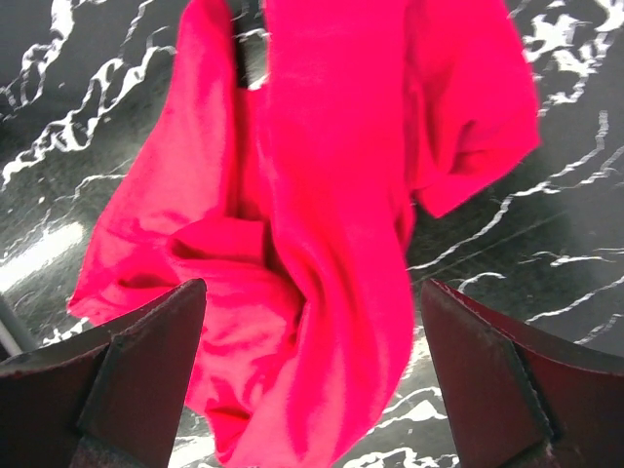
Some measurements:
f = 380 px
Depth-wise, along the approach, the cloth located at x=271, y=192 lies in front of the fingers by 8 cm.
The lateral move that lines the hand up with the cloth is 2 cm to the left.
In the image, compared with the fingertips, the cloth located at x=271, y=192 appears higher.
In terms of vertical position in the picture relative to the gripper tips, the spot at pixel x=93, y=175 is further up.
